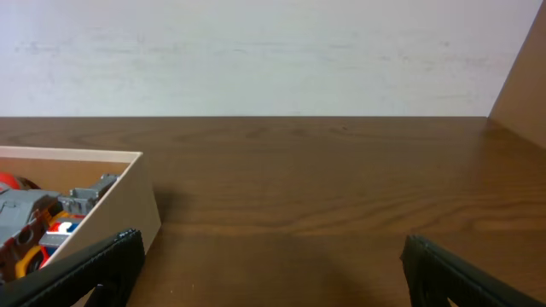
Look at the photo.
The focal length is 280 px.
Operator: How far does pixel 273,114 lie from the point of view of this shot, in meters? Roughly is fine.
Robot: Depth: 0.62 meters.
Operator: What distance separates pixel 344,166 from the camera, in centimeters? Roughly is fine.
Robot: Approximately 45 centimeters.
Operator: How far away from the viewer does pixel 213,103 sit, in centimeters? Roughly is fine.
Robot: The depth is 60 centimeters.
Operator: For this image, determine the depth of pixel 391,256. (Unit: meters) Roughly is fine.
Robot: 0.30 meters or so.
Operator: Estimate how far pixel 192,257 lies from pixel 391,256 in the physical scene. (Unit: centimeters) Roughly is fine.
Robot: Best guess: 21 centimeters.
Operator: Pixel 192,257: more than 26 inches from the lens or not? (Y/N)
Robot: N
